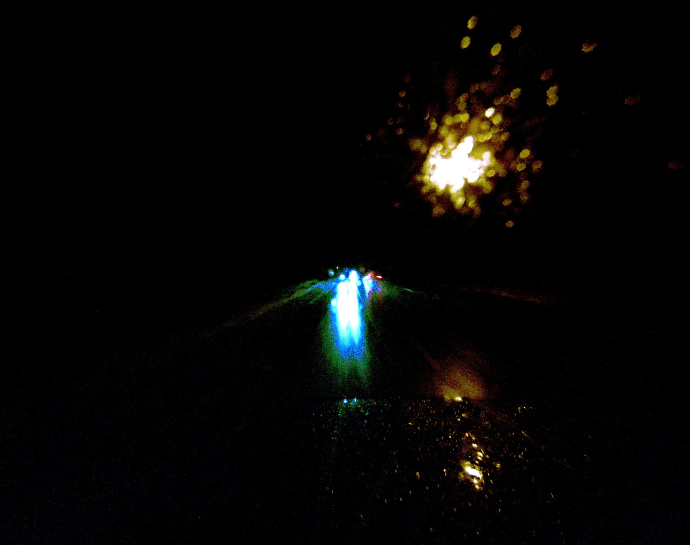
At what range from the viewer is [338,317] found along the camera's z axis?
9124 millimetres

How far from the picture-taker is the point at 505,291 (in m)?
14.3

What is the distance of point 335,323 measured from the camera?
26.4ft

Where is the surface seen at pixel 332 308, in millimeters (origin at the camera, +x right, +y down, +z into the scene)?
(-638, 1548, 11424)

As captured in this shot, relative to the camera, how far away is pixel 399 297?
14.5 metres

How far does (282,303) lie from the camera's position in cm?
1247

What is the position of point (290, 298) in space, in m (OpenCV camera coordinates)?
(-3.38, 1.42, 14.53)

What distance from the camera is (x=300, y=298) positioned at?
15705mm

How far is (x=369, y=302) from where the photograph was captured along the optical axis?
13.0 metres

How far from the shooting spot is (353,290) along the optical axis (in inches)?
811

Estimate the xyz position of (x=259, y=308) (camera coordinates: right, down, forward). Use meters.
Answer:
(-3.83, 1.45, 10.73)

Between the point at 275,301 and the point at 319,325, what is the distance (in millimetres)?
5517

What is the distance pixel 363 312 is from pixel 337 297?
6.59 m

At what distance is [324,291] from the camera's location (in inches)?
803
